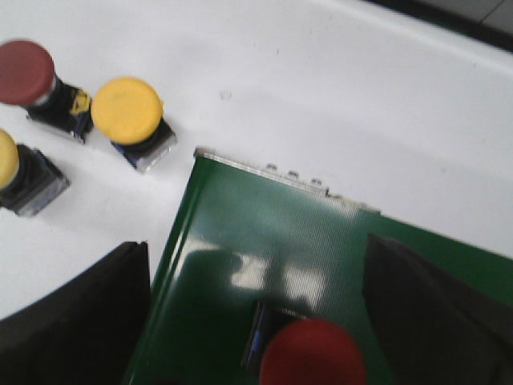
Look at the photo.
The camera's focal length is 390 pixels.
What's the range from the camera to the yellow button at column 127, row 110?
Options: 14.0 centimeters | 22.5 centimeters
22.5 centimeters
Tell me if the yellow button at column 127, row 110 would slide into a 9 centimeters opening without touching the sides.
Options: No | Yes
Yes
